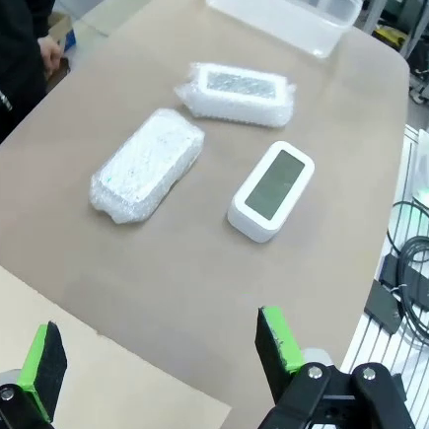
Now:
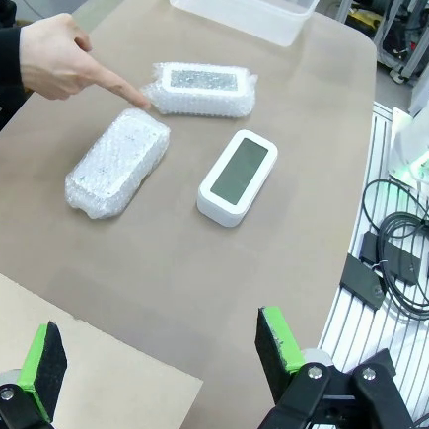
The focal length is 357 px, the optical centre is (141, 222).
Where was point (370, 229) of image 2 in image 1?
[391, 251]
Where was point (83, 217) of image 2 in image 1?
[106, 220]
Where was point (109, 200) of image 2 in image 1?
[138, 205]
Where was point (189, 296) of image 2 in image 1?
[215, 312]
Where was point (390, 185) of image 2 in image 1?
[412, 208]
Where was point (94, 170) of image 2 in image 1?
[122, 171]
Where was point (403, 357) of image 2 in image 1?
[415, 382]
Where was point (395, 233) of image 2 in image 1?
[415, 257]
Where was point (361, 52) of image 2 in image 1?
[395, 70]
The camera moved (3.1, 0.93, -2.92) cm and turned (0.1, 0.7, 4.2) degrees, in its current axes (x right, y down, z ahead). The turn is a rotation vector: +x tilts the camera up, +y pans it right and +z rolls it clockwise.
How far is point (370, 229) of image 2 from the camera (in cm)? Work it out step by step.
In image 1: (391, 251)
Lens distortion: too large to triangulate
Depth by eye ≈ 63.0 cm
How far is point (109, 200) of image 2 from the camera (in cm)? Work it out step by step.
In image 1: (138, 205)
Lens distortion: small
With the camera's turn undone = (138, 205) rotated by (-0.1, -0.7, -4.2) degrees = (132, 206)
Disparity in x = 132 − 109 = 23 px
Pixels from centre = 132 − 141 = -9 px
Depth = (focal length × move right − pixels from centre × move ahead) ÷ disparity = (357 × 3.1 − (-9) × (-2.92)) ÷ 23 = (1106.7 − 26.28) ÷ 23 = 1080.42 ÷ 23 = 47.0 cm
